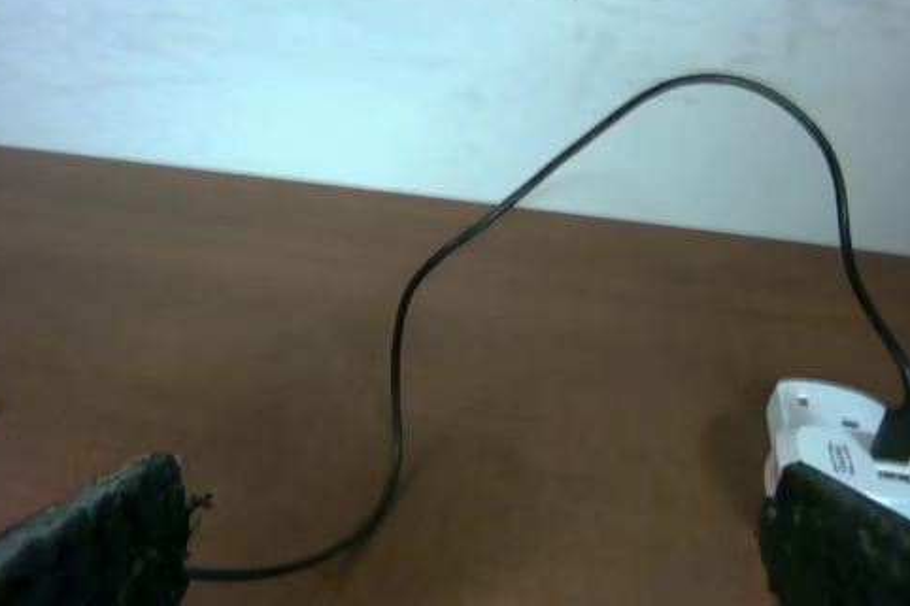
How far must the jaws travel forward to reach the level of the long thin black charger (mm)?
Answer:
139
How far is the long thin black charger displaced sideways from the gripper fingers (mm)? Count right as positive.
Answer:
180
